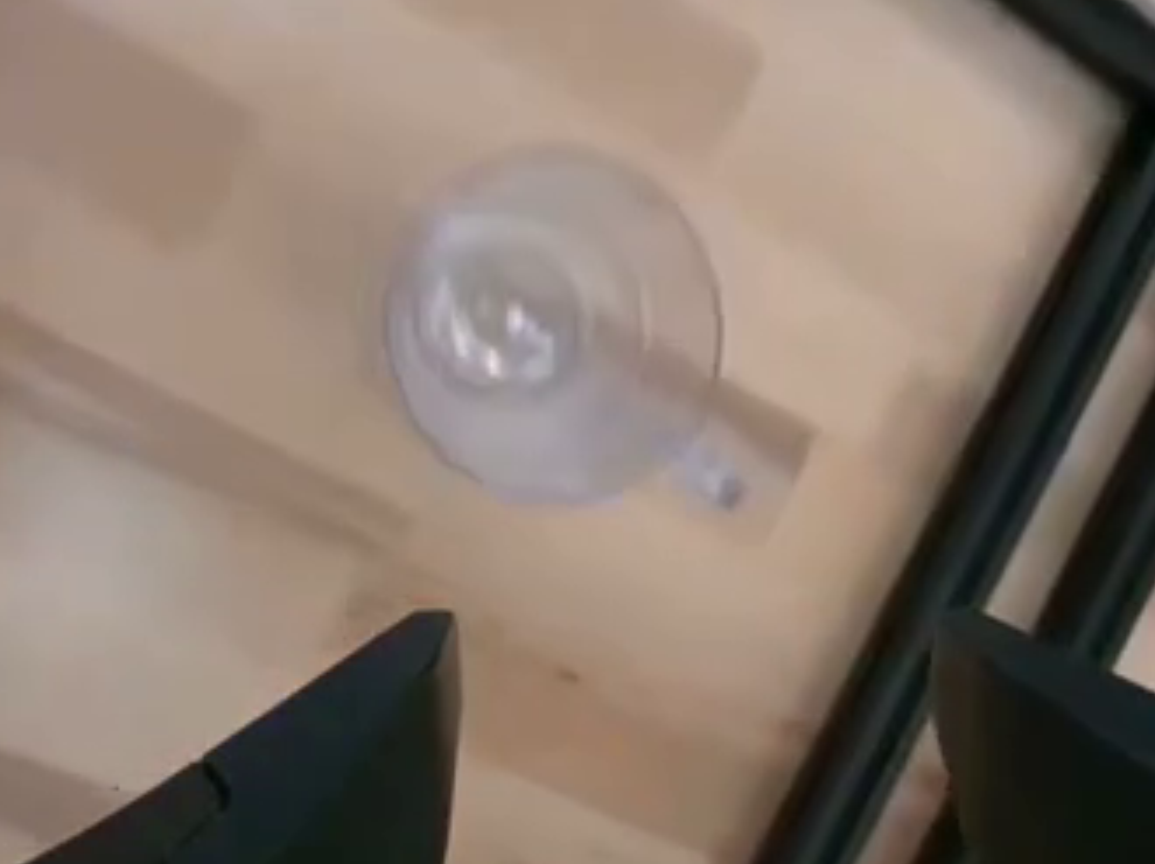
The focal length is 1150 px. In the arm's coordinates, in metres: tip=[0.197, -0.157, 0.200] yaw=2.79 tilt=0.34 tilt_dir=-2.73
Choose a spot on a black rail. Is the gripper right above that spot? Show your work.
Black rail: pixel (1044, 365)
Where the gripper would land: (460, 439)
Gap right in the image ≈ 0.179 m
Gap up in the image ≈ 0.020 m
Image right, in the arm's axes = (cos(yaw), sin(yaw)) = (cos(2.79), sin(2.79)) = (-0.939, 0.344)
Image up, in the arm's axes = (-sin(yaw), cos(yaw)) = (-0.344, -0.939)
Move = gap right × image right + gap up × image up = 0.179 × (-0.939, 0.344) + 0.020 × (-0.344, -0.939) = (-0.175, 0.043) m
Goal = tip + move = (0.197, -0.157) + (-0.175, 0.043) = (0.022, -0.114) m
Length of the move = √((-0.175)² + 0.043²) = 0.180 m
Lined up (within 0.02 m)? 0.180 ≥ 0.02, so no
